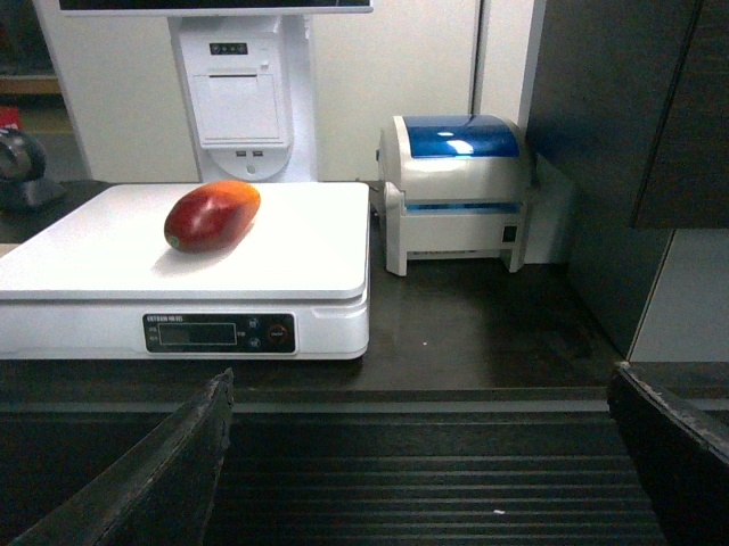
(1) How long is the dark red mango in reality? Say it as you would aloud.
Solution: ten centimetres
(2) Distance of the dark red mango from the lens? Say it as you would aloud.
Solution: forty-one centimetres
